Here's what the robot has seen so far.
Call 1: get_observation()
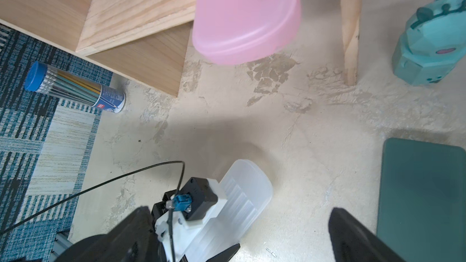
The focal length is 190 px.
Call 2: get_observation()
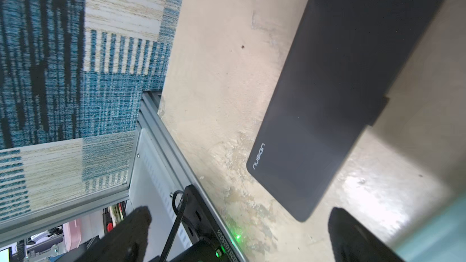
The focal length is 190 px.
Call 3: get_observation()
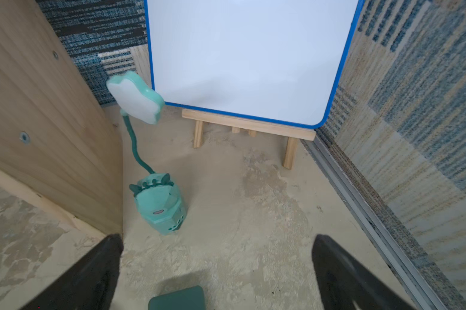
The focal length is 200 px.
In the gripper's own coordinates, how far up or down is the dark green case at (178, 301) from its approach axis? down 0.202 metres
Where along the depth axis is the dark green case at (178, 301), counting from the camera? 0.254 metres
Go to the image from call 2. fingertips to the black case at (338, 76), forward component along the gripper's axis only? 0.079 metres
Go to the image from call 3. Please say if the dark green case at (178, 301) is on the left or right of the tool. left
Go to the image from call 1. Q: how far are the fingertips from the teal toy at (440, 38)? 0.244 metres
